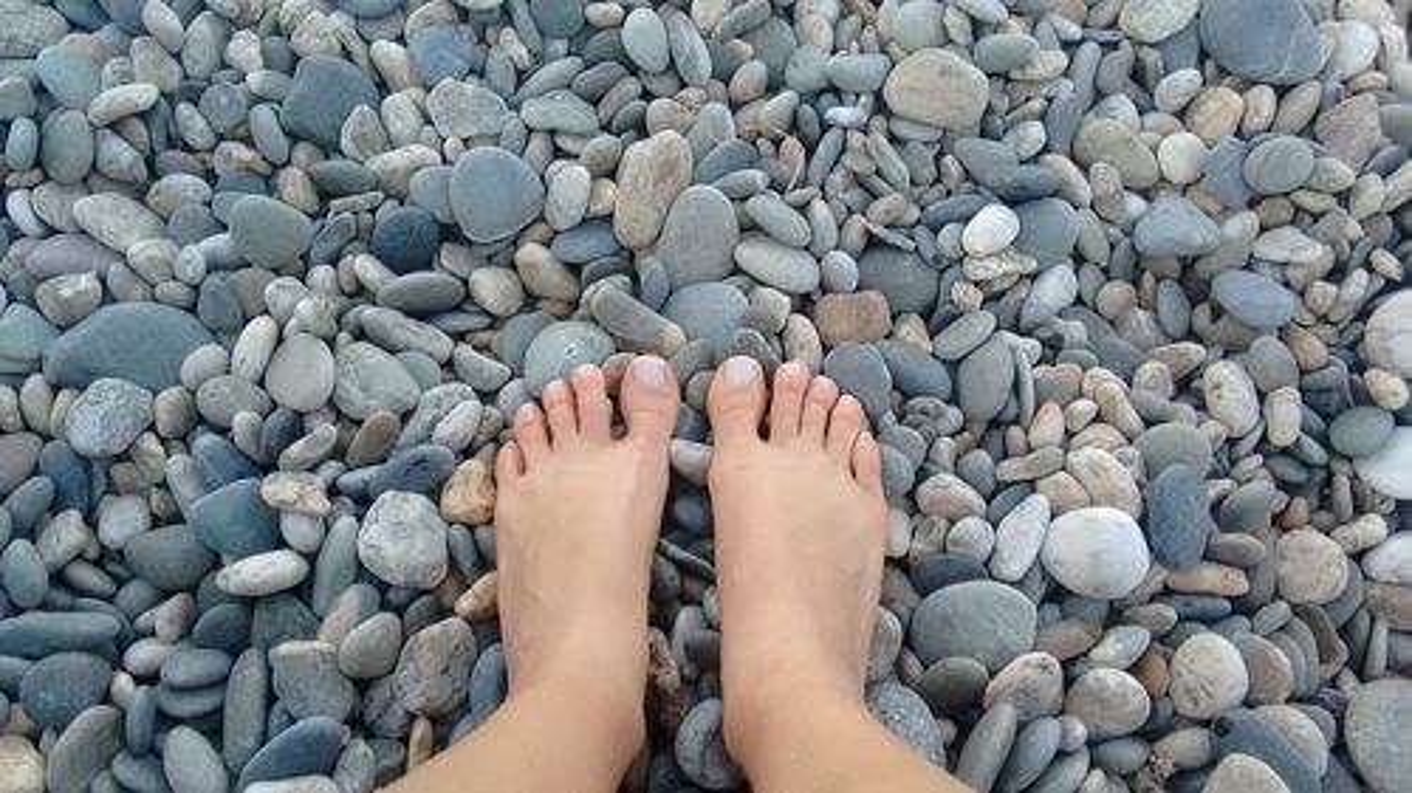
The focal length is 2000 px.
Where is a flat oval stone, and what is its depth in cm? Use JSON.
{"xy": [125, 345], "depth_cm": 108.2}
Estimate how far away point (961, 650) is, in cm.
104.1
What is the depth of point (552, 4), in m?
1.157
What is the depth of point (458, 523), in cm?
107.7
